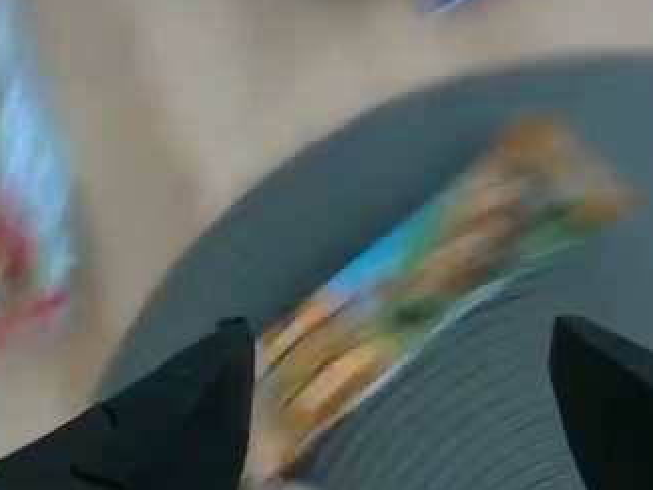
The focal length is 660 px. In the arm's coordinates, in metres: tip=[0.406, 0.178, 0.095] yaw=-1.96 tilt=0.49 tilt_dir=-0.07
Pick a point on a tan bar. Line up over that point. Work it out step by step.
Tan bar: at (443, 266)
Spot straight below the gripper: (441, 336)
Offset right in the picture ≈ 0.001 m
Offset up in the picture ≈ 0.022 m
Picture right, in the arm's axes = (cos(yaw), sin(yaw)) = (cos(-1.96), sin(-1.96)) = (-0.379, -0.925)
Picture up, in the arm's axes = (-sin(yaw), cos(yaw)) = (0.925, -0.379)
Move = offset right × picture right + offset up × picture up = 0.001 × (-0.379, -0.925) + 0.022 × (0.925, -0.379) = (0.020, -0.009) m
Target = tip + move = (0.406, 0.178) + (0.020, -0.009) = (0.426, 0.169) m
Length of the move = √(0.020² + (-0.009)²) = 0.022 m
Lined up already (within 0.02 m)? 0.022 ≥ 0.02, so no
